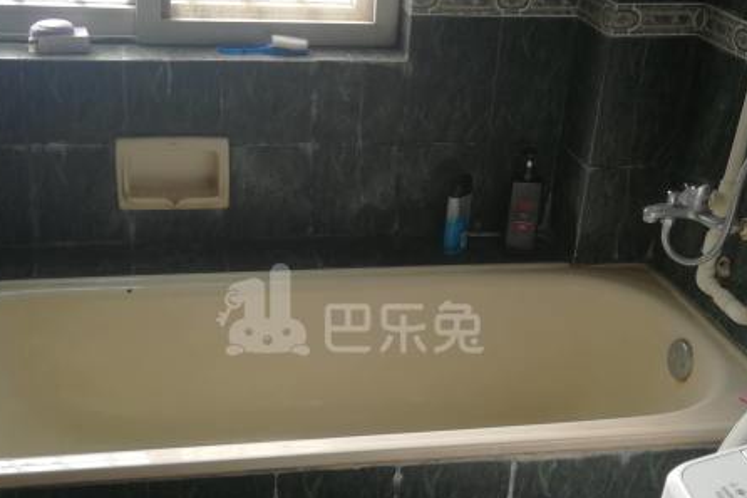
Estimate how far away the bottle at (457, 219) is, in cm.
235.3
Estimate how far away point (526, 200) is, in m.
2.362
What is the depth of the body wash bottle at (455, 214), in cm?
235.3
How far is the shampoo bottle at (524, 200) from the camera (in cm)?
238.7
